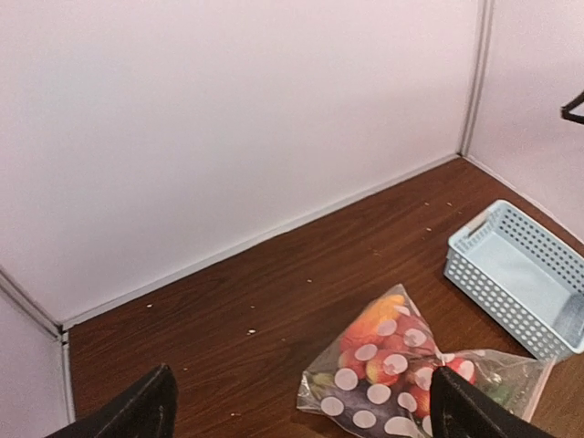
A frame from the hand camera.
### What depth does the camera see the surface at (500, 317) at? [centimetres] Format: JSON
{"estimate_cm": 42.1}

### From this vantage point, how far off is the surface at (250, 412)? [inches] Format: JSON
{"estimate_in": 15.0}

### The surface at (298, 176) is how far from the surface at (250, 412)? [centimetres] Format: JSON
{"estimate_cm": 44.1}

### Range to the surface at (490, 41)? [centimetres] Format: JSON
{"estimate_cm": 60.6}

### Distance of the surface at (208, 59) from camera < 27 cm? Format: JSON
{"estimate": false}

